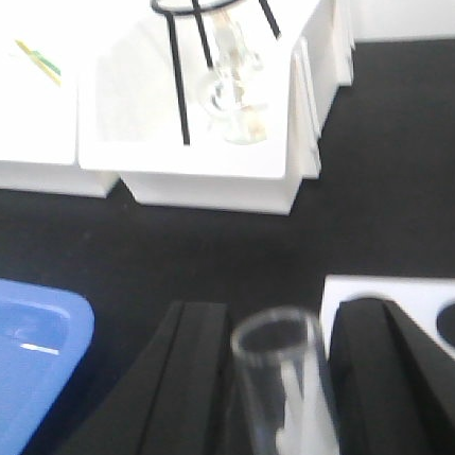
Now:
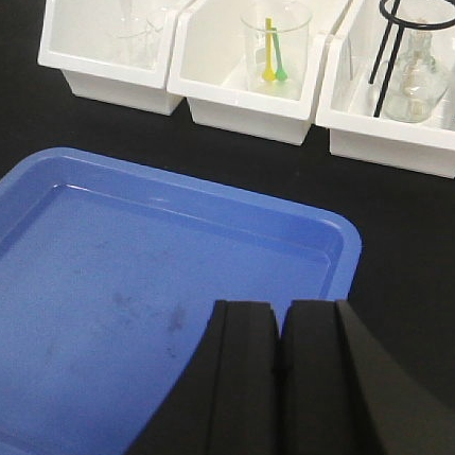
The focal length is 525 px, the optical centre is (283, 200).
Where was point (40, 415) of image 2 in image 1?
out of view
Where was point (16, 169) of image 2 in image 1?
out of view
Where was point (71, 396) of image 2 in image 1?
out of view
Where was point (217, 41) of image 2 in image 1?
[11, 83]
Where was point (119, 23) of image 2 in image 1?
out of view
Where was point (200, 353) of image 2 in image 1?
on the gripper
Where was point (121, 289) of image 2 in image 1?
out of view
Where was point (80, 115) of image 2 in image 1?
out of view
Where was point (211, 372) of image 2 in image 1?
on the gripper
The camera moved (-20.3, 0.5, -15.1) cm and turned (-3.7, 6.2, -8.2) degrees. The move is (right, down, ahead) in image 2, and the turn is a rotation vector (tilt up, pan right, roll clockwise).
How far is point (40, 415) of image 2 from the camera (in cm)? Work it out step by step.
In image 1: out of view, so can't triangulate
Depth by eye ~ 35.6 cm
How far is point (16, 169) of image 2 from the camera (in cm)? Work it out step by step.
In image 1: out of view, so can't triangulate
Depth by eye ~ 48.9 cm
